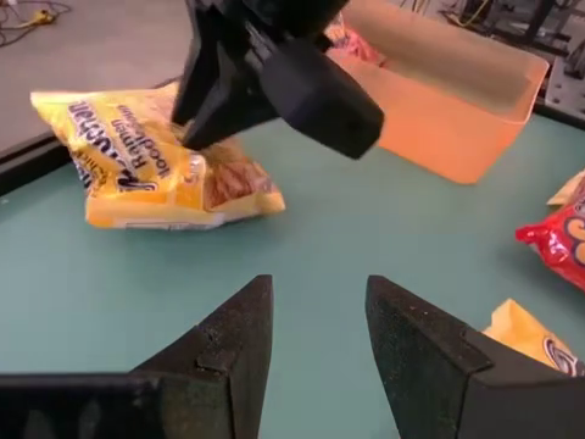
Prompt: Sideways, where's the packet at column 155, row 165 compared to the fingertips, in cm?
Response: left by 8.8 cm

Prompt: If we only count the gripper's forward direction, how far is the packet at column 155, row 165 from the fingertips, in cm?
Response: approx. 13.6 cm

